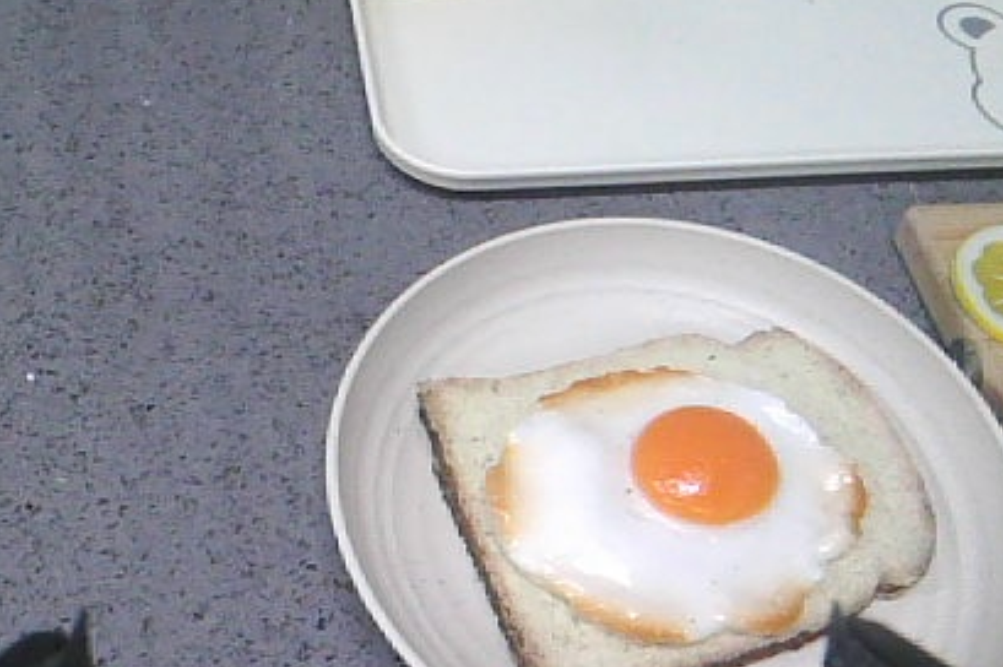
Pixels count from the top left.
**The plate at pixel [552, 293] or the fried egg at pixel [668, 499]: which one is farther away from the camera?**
the plate

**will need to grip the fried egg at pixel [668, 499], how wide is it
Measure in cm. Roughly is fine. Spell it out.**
nine centimetres

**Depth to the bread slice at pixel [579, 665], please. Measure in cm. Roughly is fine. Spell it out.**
thirty-one centimetres

